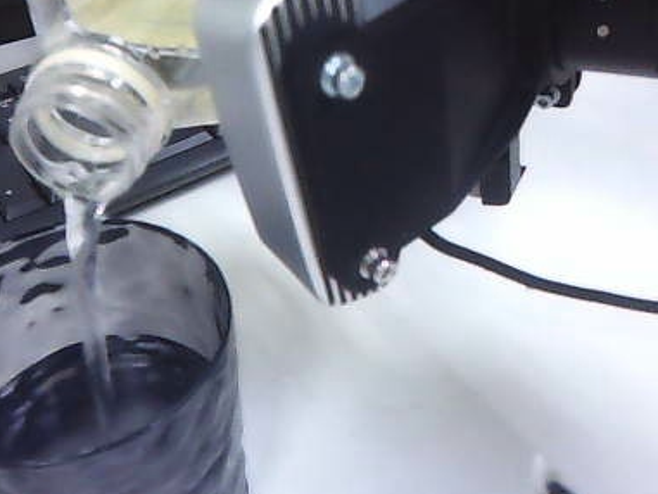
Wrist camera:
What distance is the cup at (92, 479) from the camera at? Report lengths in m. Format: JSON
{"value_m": 0.165}
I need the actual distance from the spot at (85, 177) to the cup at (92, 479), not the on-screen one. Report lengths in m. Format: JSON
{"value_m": 0.064}
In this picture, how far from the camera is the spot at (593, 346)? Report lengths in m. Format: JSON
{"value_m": 0.306}
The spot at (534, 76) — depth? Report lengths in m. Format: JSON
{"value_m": 0.174}
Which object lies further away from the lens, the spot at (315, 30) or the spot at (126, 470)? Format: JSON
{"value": "spot at (126, 470)"}
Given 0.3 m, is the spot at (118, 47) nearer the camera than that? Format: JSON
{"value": true}
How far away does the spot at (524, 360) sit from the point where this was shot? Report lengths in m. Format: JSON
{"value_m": 0.301}
